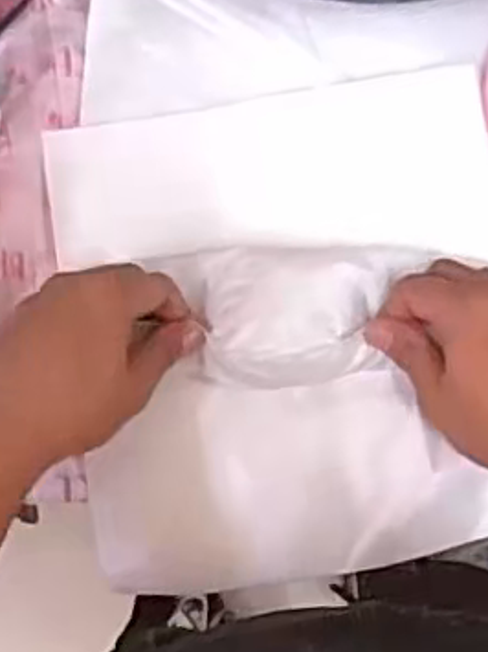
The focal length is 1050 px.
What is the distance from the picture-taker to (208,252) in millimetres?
554

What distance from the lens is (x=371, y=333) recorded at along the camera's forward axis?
0.554 m

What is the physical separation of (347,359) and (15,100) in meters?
0.238

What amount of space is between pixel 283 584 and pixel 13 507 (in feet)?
0.550

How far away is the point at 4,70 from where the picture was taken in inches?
24.19

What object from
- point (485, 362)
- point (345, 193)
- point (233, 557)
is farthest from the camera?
point (345, 193)

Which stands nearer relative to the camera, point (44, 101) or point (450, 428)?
point (450, 428)

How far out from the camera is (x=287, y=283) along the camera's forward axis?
54.3cm

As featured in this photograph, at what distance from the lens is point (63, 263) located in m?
0.583

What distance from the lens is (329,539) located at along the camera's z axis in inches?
21.48

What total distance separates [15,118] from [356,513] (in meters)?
0.289

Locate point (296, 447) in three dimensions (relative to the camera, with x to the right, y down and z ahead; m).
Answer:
(0.028, 0.065, 0.556)

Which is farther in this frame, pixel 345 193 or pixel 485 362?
pixel 345 193

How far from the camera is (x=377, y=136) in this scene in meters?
0.611

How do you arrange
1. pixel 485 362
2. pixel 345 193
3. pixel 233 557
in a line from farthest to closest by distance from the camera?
pixel 345 193, pixel 233 557, pixel 485 362

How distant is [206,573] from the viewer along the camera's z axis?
0.545m

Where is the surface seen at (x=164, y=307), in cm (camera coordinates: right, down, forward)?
(-4.1, -0.9, 53.6)

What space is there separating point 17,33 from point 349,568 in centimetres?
36.2

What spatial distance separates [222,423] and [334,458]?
6.2 cm

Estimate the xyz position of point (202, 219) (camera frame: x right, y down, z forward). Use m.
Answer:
(-0.023, -0.060, 0.596)

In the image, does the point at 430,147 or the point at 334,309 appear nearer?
the point at 334,309

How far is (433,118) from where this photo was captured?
612 millimetres

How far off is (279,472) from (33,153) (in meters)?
0.225
